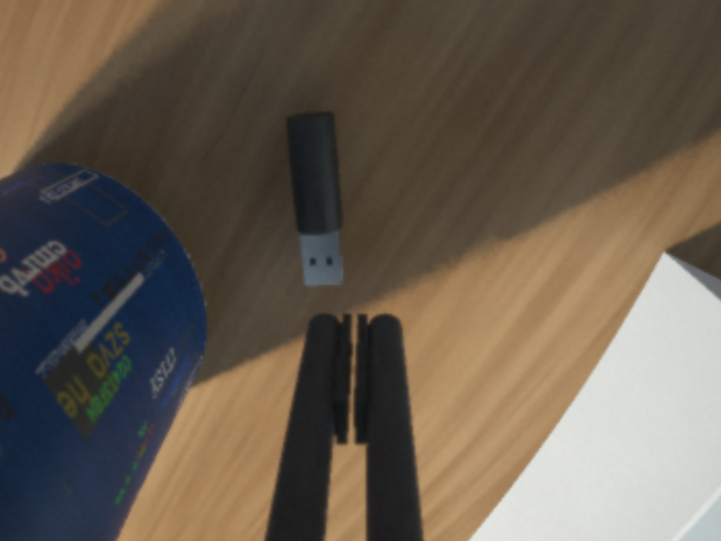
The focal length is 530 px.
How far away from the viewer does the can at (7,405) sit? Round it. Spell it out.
six centimetres
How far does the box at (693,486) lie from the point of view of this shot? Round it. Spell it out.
eight centimetres
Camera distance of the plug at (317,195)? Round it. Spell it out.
eleven centimetres
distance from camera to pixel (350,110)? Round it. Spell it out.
eleven centimetres
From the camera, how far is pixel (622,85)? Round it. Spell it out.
ten centimetres
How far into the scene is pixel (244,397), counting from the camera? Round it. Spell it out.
fourteen centimetres
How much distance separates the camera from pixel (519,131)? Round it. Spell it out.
eleven centimetres
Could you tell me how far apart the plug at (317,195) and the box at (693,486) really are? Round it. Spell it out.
nine centimetres
